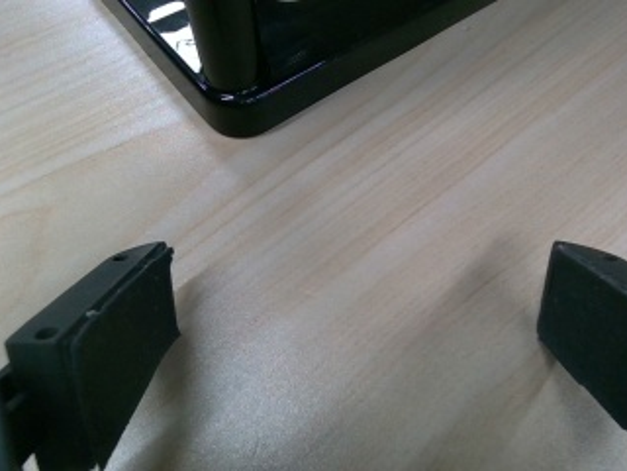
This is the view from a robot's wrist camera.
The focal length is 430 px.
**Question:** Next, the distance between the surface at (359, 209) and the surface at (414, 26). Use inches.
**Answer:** 2.7 inches

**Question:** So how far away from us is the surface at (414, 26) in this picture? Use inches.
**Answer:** 5.4 inches

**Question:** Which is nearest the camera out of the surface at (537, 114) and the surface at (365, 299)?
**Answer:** The surface at (365, 299)

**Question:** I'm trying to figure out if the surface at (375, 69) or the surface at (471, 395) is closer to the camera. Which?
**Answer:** The surface at (471, 395)

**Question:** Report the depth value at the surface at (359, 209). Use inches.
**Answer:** 4.5 inches

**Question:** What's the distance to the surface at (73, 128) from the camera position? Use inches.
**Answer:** 5.0 inches

